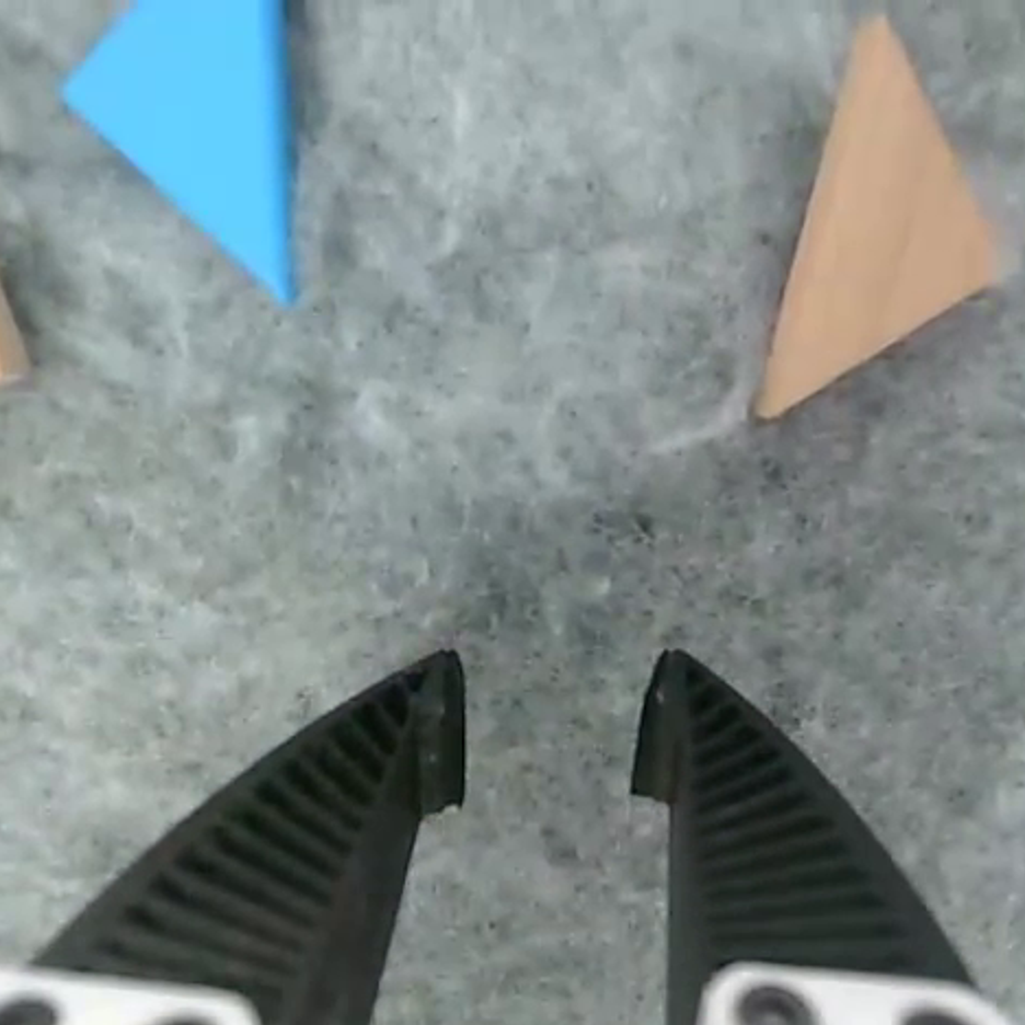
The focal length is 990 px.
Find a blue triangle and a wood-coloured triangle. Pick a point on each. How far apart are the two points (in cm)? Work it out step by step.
Blue triangle: at (211, 121), depth ≈ 11.6 cm
Wood-coloured triangle: at (877, 220), depth ≈ 12.1 cm
Offset in the image plane ≈ 8.0 cm
Depth offset = 12.1 − 11.6 = 0.5 cm
Distance = √(offset in the image plane² + depth offset²) = √(8.0² + 0.5²) = 8.0 cm
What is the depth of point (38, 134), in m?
0.121
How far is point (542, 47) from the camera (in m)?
0.124
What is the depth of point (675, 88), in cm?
12.6
